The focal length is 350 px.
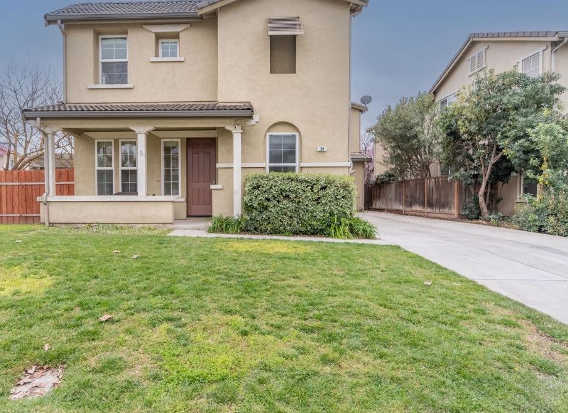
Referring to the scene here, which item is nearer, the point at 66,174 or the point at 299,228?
the point at 299,228

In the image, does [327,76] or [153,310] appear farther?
[327,76]

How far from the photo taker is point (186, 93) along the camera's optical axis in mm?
11275

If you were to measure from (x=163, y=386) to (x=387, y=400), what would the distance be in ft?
5.18

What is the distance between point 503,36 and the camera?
15053 mm

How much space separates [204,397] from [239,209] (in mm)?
7648

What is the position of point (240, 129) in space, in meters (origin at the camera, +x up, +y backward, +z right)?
(2.16, -9.82, -1.24)

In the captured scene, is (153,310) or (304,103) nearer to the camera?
(153,310)

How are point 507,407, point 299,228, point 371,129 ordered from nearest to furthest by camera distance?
point 507,407 < point 299,228 < point 371,129

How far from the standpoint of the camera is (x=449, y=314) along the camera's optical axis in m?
3.85

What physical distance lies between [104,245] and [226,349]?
185 inches

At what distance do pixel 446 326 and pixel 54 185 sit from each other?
10715 mm

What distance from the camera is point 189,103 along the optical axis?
35.5ft

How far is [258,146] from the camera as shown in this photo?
1058 cm

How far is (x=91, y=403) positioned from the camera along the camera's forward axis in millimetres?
2349

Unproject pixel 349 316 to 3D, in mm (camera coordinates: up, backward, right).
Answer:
(-1150, -3694, 674)

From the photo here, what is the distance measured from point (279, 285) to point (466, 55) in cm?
1800

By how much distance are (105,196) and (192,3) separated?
735 cm

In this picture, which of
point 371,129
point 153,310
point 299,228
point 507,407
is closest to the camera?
point 507,407

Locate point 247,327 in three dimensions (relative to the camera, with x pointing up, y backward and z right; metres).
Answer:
(-1.18, -3.43, -0.36)

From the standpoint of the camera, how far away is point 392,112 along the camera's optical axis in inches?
731

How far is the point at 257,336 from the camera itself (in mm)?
3258

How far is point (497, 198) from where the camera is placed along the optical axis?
14440 mm
